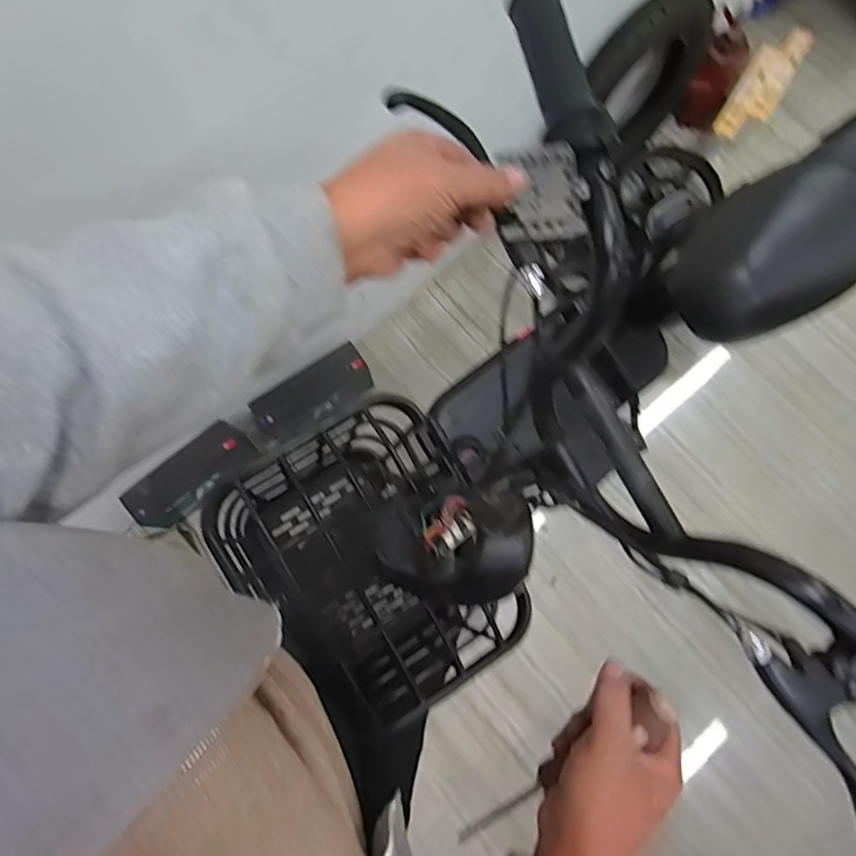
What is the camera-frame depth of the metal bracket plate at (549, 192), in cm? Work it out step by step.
Edge pixels: (543, 144), (543, 243)
Actual size across the line of sight ~ 6.1 cm
Size in pixels = 243 - 144 = 99 px
Focal length ~ 560 px
Depth = focal length * actual size / size in pixels = 560 * 6.1 / 99 = 34.5 cm
